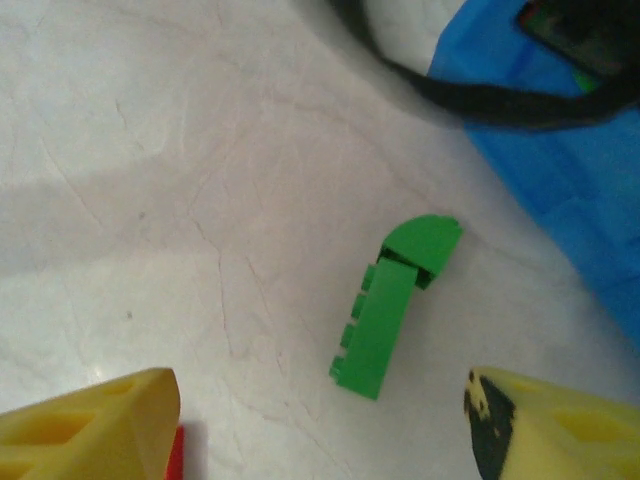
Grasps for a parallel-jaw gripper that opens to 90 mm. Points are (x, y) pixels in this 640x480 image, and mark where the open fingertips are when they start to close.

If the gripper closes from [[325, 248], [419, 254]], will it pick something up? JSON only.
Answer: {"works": false, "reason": "finger_hits_object"}

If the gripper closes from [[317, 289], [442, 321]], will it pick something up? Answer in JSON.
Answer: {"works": true}

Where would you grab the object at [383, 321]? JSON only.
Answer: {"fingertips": [[341, 276], [424, 322]]}

